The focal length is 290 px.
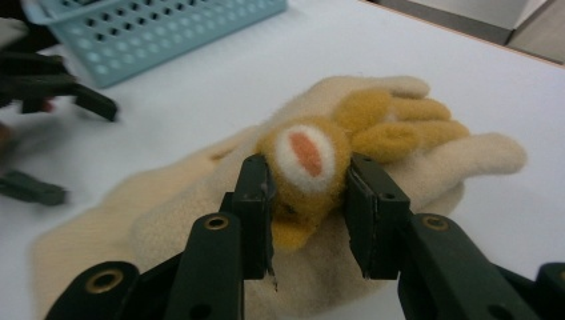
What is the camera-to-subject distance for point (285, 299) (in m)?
0.109

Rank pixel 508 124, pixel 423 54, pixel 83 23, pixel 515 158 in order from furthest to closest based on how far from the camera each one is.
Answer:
pixel 423 54
pixel 83 23
pixel 508 124
pixel 515 158

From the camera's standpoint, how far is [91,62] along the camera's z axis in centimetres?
30.2

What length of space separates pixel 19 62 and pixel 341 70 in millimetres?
294

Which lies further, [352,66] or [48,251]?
[352,66]

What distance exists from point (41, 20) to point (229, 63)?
175mm

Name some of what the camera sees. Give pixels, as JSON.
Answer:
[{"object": "cream glove", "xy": [200, 194]}]

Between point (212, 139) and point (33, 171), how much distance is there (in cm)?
16.4

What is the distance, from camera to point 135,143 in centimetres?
27.1

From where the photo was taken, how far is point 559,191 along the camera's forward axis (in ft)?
0.649

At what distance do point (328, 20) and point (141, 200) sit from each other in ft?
1.036

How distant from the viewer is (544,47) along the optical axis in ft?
4.472

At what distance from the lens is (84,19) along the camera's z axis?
0.276 m

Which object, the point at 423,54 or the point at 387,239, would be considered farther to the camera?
the point at 423,54

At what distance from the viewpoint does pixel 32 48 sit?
15.53 inches

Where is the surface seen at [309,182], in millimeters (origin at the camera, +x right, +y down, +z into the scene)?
(8, 7, 89)

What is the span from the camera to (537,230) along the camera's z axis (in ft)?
0.600

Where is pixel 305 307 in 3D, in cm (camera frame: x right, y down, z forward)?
(0.9, 5.6, 10.8)
